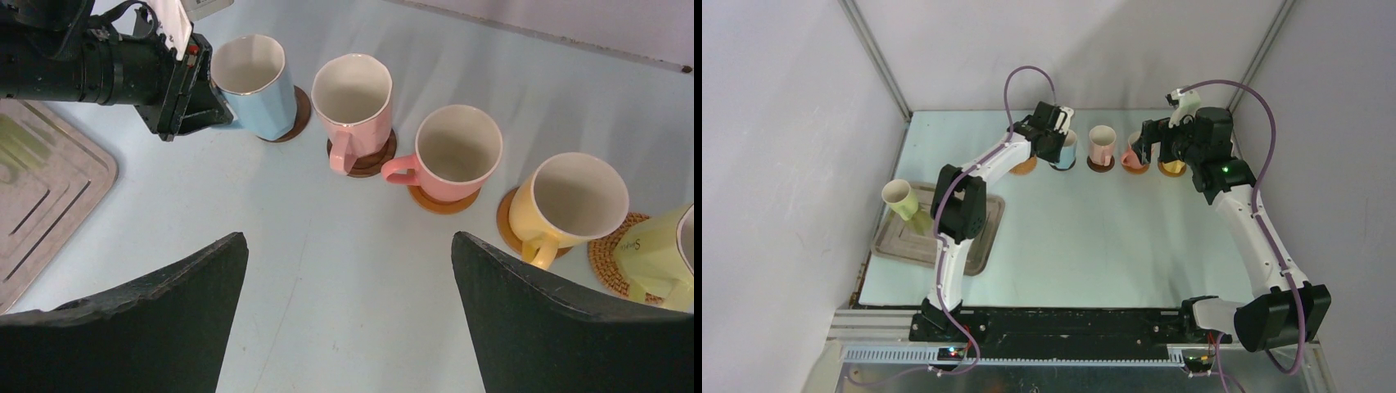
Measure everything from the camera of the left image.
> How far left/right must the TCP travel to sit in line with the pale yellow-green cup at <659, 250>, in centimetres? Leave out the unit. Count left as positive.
-26.3
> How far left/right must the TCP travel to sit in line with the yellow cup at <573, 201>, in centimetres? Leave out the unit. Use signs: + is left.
-22.9
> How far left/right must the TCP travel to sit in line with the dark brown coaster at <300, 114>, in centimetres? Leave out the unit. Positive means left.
6.8
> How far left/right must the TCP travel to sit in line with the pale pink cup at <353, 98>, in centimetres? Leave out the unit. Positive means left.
-0.5
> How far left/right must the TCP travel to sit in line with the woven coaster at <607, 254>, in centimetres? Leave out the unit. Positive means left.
-28.3
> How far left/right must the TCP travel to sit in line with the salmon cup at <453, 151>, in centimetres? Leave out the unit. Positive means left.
-12.0
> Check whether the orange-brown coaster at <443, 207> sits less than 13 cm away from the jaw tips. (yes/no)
no
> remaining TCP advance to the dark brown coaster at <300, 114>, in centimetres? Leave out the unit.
31.0
